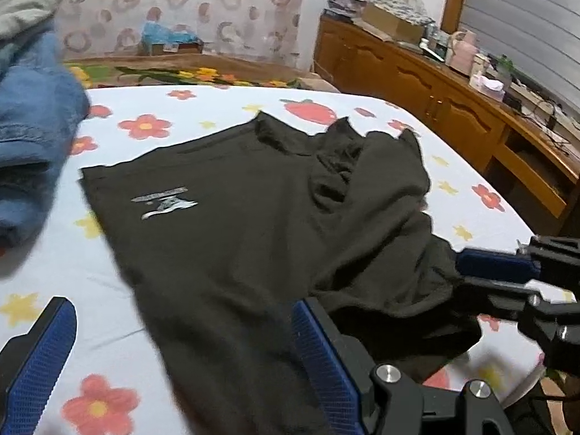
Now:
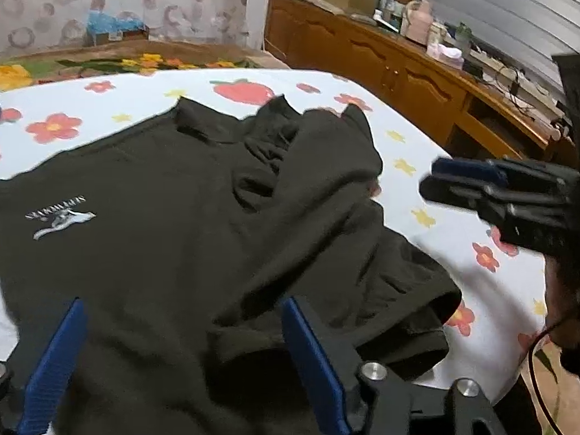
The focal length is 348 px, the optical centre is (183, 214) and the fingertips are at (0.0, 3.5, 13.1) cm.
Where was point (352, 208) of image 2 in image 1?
[408, 216]
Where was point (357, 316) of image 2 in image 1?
[414, 295]
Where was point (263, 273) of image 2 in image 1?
[342, 258]
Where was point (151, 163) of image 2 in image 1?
[240, 165]
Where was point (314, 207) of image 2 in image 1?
[378, 212]
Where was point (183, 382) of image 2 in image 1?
[283, 337]
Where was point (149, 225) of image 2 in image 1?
[244, 215]
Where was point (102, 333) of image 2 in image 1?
[213, 293]
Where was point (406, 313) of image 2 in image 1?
[451, 296]
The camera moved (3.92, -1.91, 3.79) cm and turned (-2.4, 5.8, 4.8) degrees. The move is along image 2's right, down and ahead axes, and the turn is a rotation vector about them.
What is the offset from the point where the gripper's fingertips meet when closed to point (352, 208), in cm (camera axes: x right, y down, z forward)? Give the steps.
Match in image 1: (408, 216)
Lens distortion: too large to triangulate
Estimated depth ≈ 19.2 cm
Right of the camera ≈ 10.2 cm
Down from the camera ≈ -0.4 cm
Offset = (right, down, depth) - fingertips = (10.2, -0.4, 19.2) - (0.0, 3.5, 13.1) = (10.2, -3.9, 6.1) cm
Between the fingers? no
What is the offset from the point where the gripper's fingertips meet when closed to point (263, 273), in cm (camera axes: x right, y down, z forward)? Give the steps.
Match in image 1: (342, 258)
Lens distortion: large, but it mostly cancels out here
Without the rotation = (342, 258) rotated by (2.4, -5.8, -4.8) degrees = (303, 230)
Disparity in y = 230 - 273 = -43 px
Pixels from centre = 230 - 214 = 16 px
Depth = (focal length × move down - pixels from centre × move ahead) / disparity = (348 × (-1.91) - 16 × 3.79) / (-43) = (-664.68 - 60.64) / (-43) = -725.32 / (-43) = 16.9 cm
Right of the camera = (x - centre x) × depth / focal length = (263 - 183) × 16.9 / 348 = 3.9 cm
Down from the camera = (y - centre y) × depth / focal length = (273 - 214) × 16.9 / 348 = 2.9 cm
Offset = (right, down, depth) - fingertips = (3.9, 2.9, 16.9) - (0.0, 3.5, 13.1) = (3.9, -0.6, 3.8) cm
Between the fingers? no
